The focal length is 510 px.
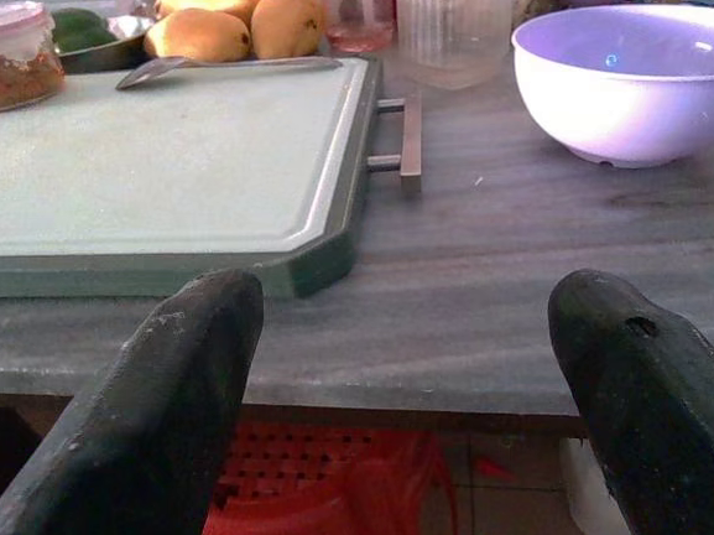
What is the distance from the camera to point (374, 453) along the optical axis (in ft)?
1.472

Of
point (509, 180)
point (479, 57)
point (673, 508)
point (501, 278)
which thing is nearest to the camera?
point (673, 508)

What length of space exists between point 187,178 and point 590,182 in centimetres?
21.7

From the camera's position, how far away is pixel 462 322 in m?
0.198

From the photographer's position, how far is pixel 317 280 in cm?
21.7

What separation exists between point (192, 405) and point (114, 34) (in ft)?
2.013

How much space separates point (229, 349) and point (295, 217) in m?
0.153

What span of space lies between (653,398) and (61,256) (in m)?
0.235

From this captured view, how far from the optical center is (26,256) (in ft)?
0.751

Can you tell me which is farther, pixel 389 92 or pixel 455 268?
pixel 389 92

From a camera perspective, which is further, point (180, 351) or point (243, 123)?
point (243, 123)

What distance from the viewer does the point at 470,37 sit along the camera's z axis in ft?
1.275

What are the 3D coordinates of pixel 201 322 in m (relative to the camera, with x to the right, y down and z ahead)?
(-0.023, 0.008, 0.074)

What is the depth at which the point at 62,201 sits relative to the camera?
266mm

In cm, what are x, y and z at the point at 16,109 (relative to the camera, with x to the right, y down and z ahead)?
(-26.5, -12.3, 40.0)

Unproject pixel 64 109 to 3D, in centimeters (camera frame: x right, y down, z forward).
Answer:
(-22.2, -12.0, 38.9)

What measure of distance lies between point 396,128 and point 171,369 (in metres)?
0.290

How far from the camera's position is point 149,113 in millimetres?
364

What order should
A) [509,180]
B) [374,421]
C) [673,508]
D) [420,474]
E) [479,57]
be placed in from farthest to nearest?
[420,474]
[479,57]
[509,180]
[374,421]
[673,508]

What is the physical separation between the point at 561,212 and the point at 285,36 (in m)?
0.322

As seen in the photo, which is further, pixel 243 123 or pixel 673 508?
pixel 243 123

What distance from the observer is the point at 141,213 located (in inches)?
9.77

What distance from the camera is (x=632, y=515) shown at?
7.1cm
